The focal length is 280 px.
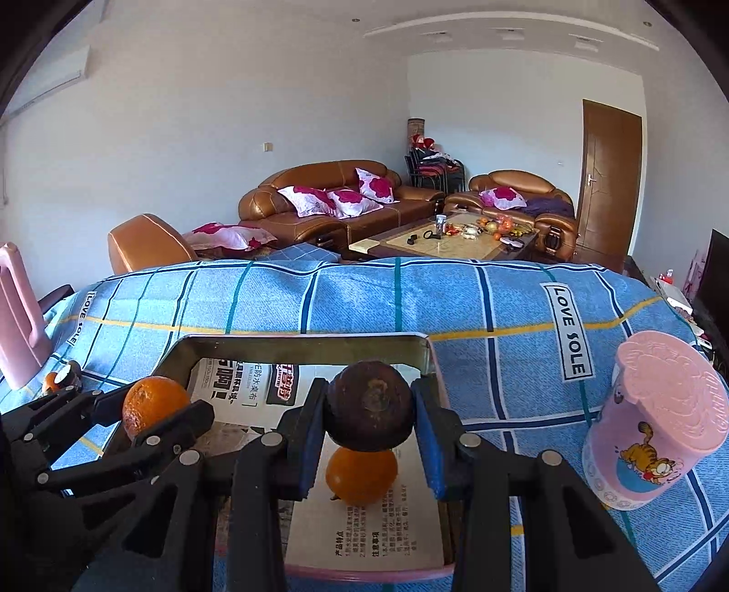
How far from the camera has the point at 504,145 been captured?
2.96 m

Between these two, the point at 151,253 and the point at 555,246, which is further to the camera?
the point at 555,246

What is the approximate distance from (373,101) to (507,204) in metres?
2.16

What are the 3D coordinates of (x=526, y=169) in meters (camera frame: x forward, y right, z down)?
(2.943, 2.118, -1.930)

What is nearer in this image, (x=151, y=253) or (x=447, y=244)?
(x=151, y=253)

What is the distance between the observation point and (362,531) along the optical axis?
11.5 cm

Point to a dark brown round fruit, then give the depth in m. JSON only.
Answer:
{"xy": [370, 412], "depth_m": 0.097}

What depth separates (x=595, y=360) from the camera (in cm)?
18.0

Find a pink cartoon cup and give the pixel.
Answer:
(652, 419)

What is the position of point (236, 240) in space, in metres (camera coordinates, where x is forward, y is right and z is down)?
(1.245, -0.646, -0.360)

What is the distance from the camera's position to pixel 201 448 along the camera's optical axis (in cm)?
15.5

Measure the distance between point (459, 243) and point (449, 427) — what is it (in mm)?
1502

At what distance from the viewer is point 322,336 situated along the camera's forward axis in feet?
0.65

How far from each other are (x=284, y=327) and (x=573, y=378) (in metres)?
0.25

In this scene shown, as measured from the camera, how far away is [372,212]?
7.698 feet

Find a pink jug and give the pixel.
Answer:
(18, 314)

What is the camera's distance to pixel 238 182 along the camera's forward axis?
2.11 metres

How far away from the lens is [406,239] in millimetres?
1491

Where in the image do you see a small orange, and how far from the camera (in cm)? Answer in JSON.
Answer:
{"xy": [362, 474], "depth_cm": 12.1}

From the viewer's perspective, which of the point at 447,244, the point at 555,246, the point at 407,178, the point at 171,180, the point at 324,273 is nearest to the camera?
the point at 324,273

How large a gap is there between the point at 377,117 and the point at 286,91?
1.43 metres
